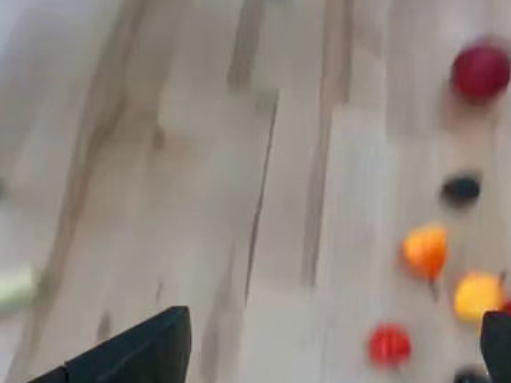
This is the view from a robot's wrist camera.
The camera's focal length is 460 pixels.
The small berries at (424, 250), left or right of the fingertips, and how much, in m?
Right: 0.072 metres.

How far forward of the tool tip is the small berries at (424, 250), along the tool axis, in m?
0.184 metres.

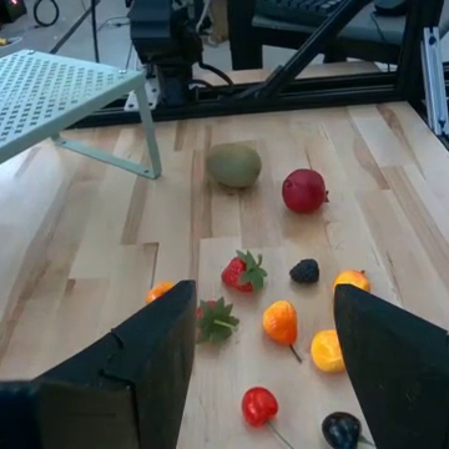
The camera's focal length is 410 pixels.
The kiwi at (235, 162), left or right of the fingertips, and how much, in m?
Left: 0.005 metres.

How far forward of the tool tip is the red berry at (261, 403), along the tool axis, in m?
0.120 metres.

